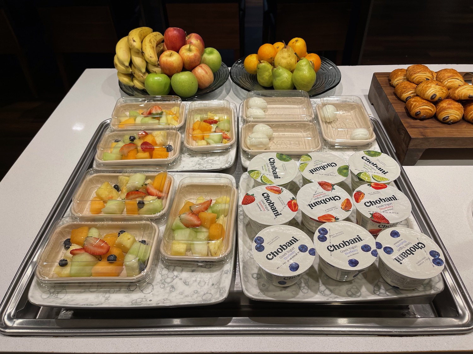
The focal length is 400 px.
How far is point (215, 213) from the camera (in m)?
0.683
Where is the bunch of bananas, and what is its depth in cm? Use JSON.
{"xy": [138, 56], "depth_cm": 96.1}
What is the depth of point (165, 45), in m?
0.987
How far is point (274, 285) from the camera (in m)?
0.601
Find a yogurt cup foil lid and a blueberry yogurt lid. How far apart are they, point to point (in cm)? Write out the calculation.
Yogurt cup foil lid: at (410, 253), depth ≈ 57.6 cm
Blueberry yogurt lid: at (283, 250), depth ≈ 58.1 cm
Difference across the image ≈ 18.1 cm
Depth difference = 58.1 − 57.6 = 0.5 cm
Straight-line distance = √(difference across the image² + depth difference²) = √(18.1² + 0.5²) = 18.1 cm
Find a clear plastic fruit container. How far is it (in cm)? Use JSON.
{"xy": [90, 254], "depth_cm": 63.3}
